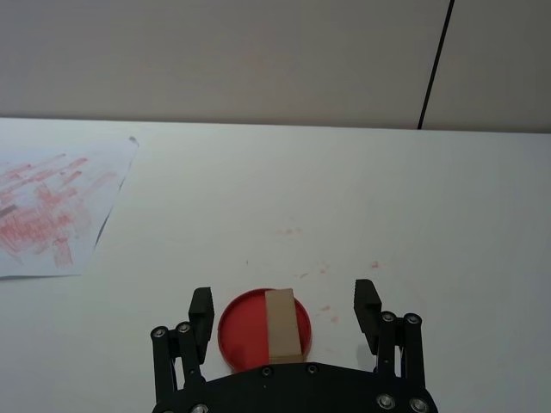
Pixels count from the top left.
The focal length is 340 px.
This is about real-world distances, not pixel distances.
Input: Find the distance between pixel x=504, y=258 and pixel x=93, y=53.
Output: About 49.2 cm.
Input: Less than 20 cm between the lens and pixel x=312, y=83?
Output: No.
Input: need distance pixel x=227, y=91 to pixel x=175, y=309
Output: About 28.3 cm.
Input: How far from the camera would you say pixel x=175, y=309 is?
Output: About 25.7 cm.
Input: Please tell me the depth of pixel x=59, y=67 as seen from the camera.
Output: About 43.1 cm.
Input: Between pixel x=312, y=83 and pixel x=305, y=291, how far is it?
Output: About 25.8 cm.
Input: Are the camera and pixel x=93, y=53 separated by more than 30 cm?
Output: Yes.
